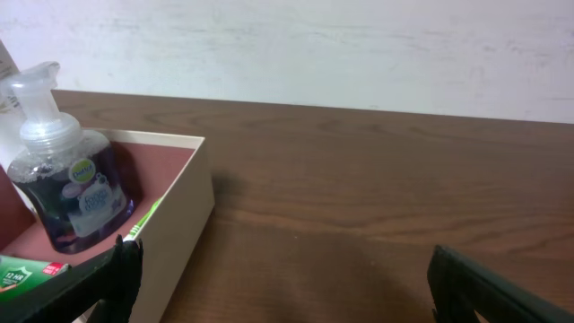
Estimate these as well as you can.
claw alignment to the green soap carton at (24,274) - 209 millimeters to the left / 108 millimeters down
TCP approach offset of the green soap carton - 99 millimeters
